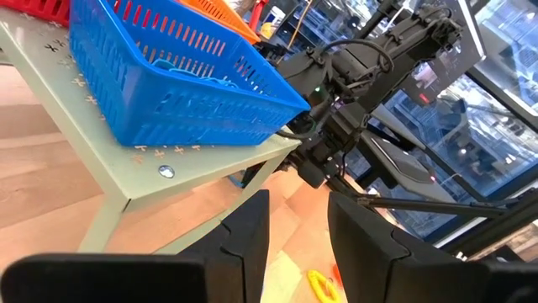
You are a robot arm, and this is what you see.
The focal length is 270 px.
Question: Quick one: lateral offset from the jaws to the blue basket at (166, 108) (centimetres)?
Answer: Left: 6.4 cm.

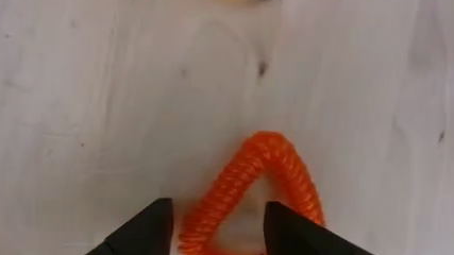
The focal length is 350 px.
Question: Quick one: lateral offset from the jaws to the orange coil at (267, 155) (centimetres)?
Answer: Right: 1.4 cm.

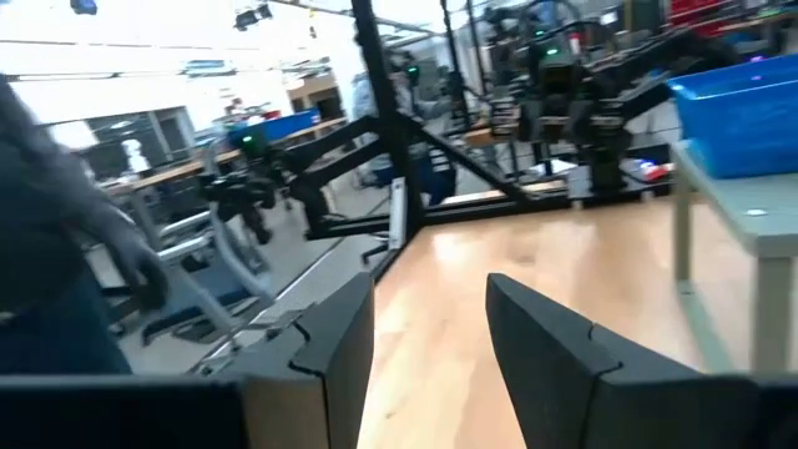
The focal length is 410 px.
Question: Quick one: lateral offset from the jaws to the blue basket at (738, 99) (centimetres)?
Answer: Right: 19.4 cm.

